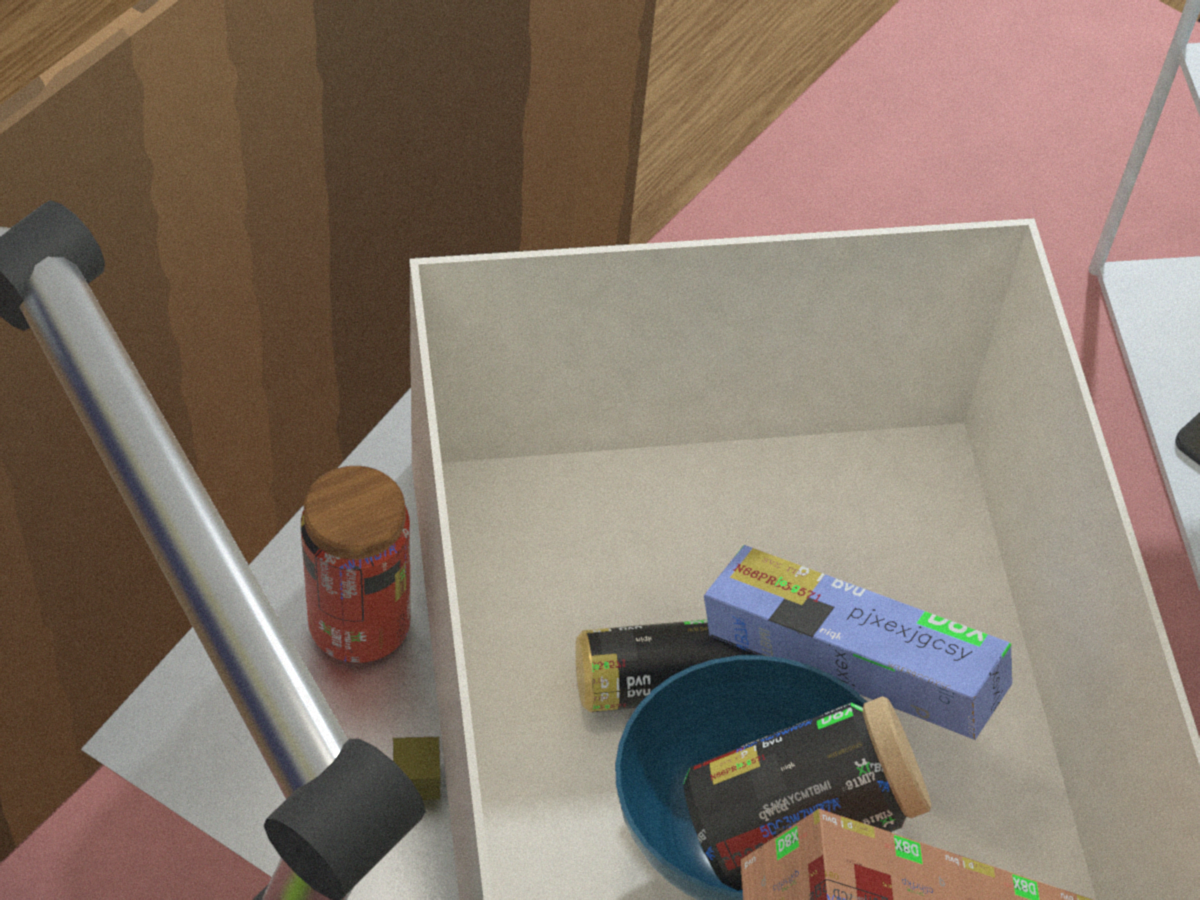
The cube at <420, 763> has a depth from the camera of 1.44 m.
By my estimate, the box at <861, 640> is 1.40 m from the camera.
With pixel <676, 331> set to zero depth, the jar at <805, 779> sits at -0.22 m.
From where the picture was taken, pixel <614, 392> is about 1.56 m away.
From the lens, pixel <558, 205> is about 2.44 m away.
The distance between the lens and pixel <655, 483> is 1.61 m.
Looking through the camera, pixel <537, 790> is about 1.46 m away.
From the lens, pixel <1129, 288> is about 1.73 m away.
